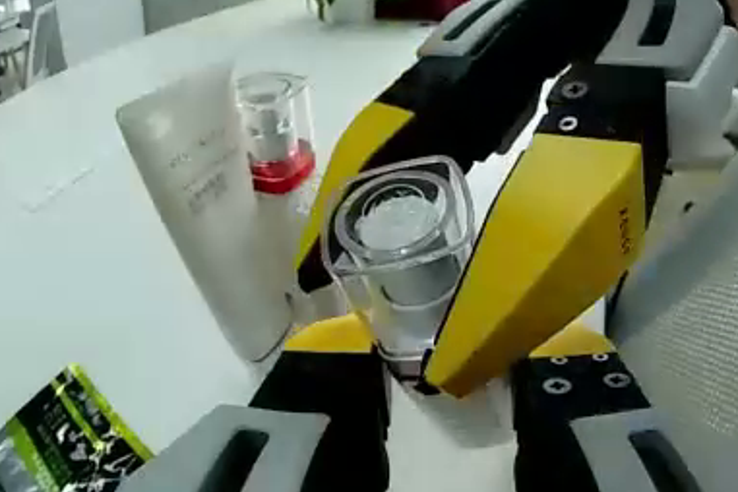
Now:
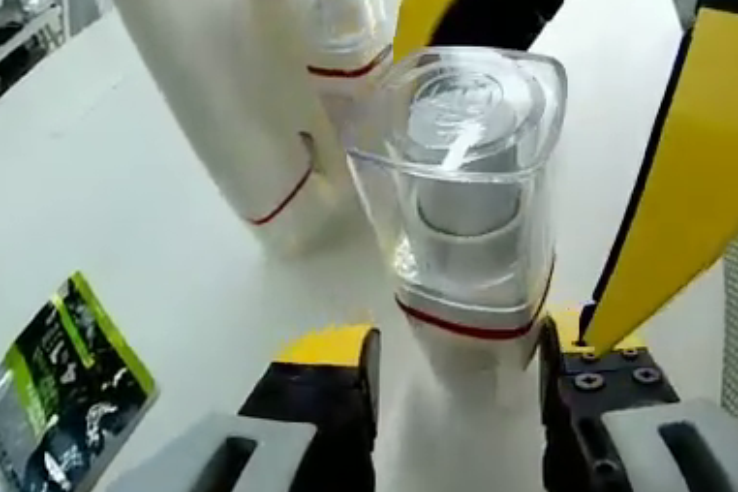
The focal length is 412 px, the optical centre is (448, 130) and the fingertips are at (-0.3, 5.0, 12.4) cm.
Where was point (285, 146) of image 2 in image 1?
[268, 289]
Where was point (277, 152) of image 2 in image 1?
[260, 291]
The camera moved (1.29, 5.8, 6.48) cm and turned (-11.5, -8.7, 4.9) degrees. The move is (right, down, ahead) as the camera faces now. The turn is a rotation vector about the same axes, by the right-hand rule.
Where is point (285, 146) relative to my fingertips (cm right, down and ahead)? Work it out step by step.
Same point in image 1: (268, 289)
Lens distortion: too large to triangulate
Depth by eye ~ 15.6 cm
Right of the camera ~ -6.5 cm
Down from the camera ~ 0.6 cm
From the fingertips = (right, down, depth) - fingertips = (-6.5, 0.6, 15.6) - (-0.3, 5.0, 12.4) = (-6.2, -4.4, 3.2) cm
Is that point where the fingertips would close? no
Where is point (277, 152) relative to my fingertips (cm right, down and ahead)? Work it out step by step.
Same point in image 1: (260, 291)
Lens distortion: too large to triangulate
Depth by eye ~ 15.3 cm
Right of the camera ~ -6.7 cm
Down from the camera ~ 0.9 cm
From the fingertips = (right, down, depth) - fingertips = (-6.7, 0.9, 15.3) - (-0.3, 5.0, 12.4) = (-6.4, -4.1, 2.9) cm
Is that point where the fingertips would close? no
